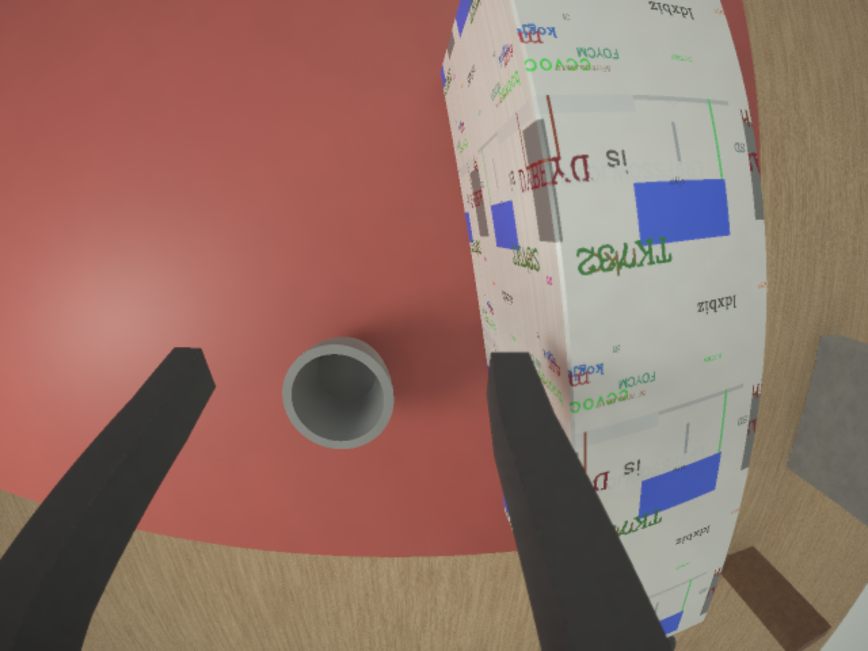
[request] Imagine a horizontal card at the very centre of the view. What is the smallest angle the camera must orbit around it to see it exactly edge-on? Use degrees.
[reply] 77
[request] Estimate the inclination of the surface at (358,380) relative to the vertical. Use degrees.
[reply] 90
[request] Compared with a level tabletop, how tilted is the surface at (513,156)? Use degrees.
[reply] 90
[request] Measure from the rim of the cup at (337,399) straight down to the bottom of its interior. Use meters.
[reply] 0.035
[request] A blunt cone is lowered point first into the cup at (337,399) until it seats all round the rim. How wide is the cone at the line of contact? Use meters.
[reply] 0.041
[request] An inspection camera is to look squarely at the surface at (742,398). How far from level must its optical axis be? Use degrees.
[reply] 90
